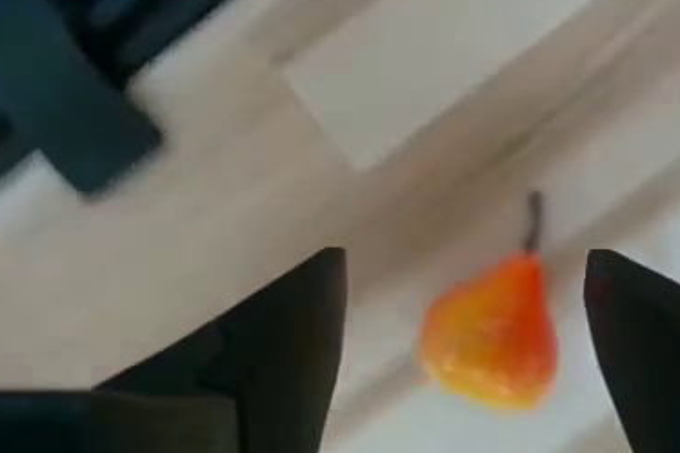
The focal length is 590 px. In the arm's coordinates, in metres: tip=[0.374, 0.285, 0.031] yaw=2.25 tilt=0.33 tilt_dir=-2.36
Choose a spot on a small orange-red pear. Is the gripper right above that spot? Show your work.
Small orange-red pear: at (491, 328)
Where the gripper would land: (460, 245)
Error right in the image ≈ 0.006 m
Error up in the image ≈ -0.015 m
Image right, in the arm's axes = (cos(yaw), sin(yaw)) = (cos(2.25), sin(2.25)) = (-0.628, 0.778)
Image up, in the arm's axes = (-sin(yaw), cos(yaw)) = (-0.778, -0.628)
Move = error right × image right + error up × image up = 0.006 × (-0.628, 0.778) + (-0.015) × (-0.778, -0.628) = (0.008, 0.014) m
Target = tip + move = (0.374, 0.285) + (0.008, 0.014) = (0.382, 0.299) m
Distance to move = √(0.008² + 0.014²) = 0.016 m
Lined up (within 0.02 m)? 0.016 < 0.02, so yes
